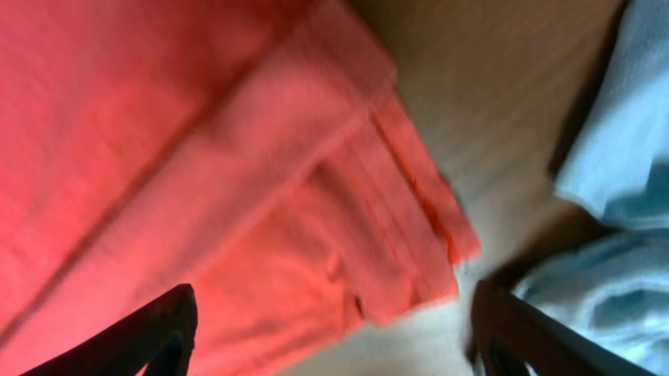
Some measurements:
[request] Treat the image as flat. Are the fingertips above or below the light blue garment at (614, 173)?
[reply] The fingertips appear below the light blue garment at (614, 173) in the image.
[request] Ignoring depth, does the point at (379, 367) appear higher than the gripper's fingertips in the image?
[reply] No.
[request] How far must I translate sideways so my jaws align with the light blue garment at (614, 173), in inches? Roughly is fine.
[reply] Roughly 5 inches to the right for the light blue garment at (614, 173).
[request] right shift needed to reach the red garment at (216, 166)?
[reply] no
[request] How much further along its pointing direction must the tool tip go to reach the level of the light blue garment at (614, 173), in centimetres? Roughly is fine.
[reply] Still 6 centimetres.
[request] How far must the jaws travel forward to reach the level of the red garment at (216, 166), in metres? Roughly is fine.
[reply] 0.06 metres more.
